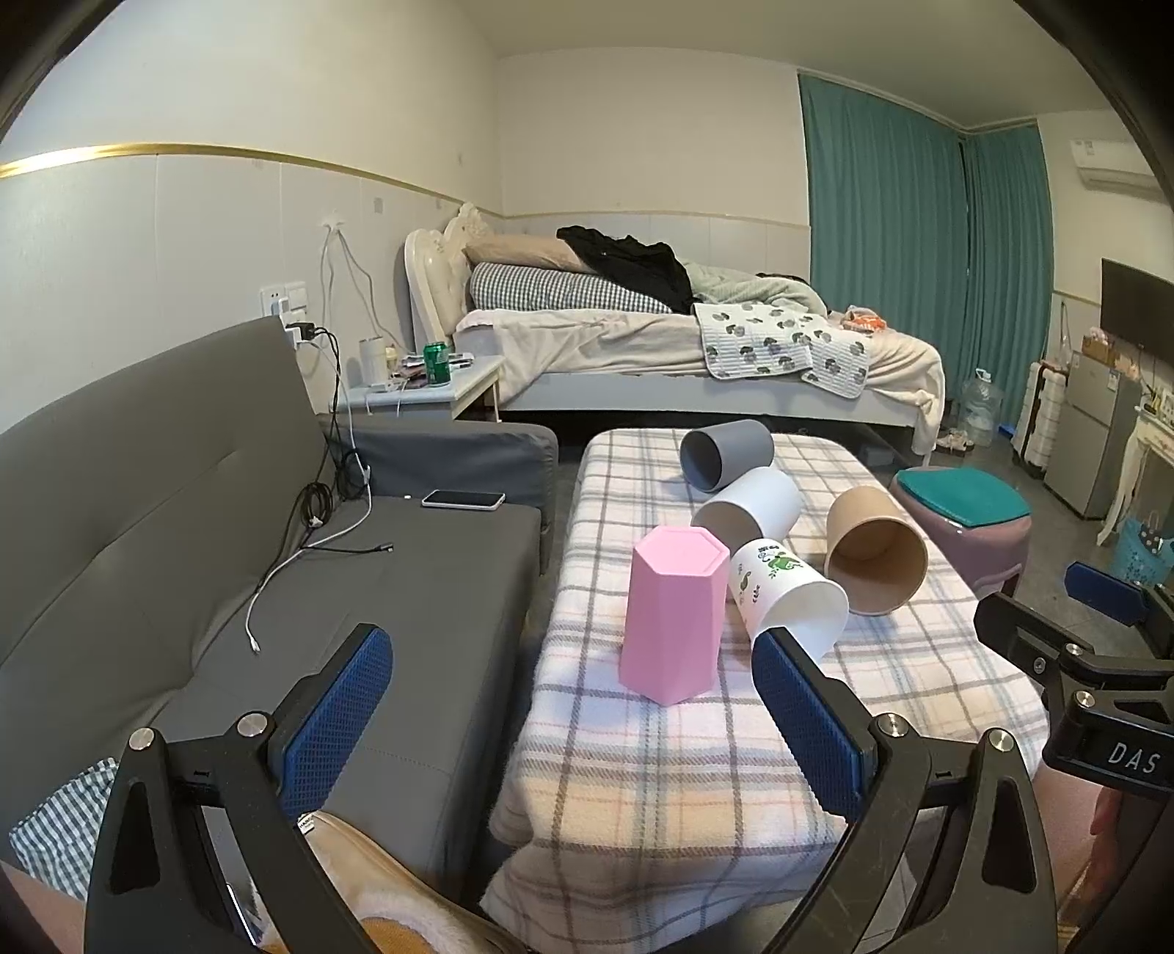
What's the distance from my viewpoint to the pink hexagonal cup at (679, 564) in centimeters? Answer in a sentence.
It's about 22.7 cm away.
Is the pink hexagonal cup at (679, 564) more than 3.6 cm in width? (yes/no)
Yes.
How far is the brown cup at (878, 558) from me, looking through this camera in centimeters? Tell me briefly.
Estimated at 34.5 cm.
